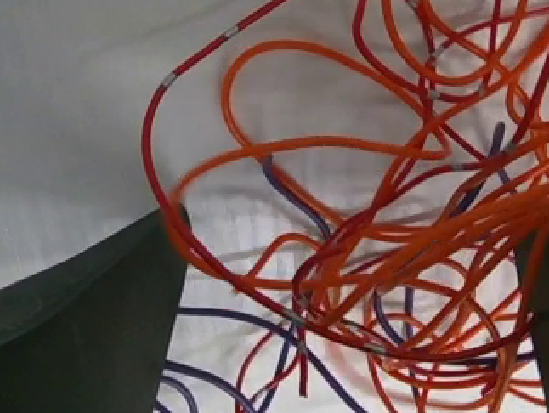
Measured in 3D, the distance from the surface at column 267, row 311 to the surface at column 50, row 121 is seventy-three millimetres.
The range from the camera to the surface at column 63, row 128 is one hundred forty millimetres.
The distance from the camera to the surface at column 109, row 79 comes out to one hundred thirty-five millimetres.
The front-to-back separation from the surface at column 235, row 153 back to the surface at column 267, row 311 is thirty-one millimetres.
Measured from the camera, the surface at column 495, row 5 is one hundred thirty-five millimetres away.
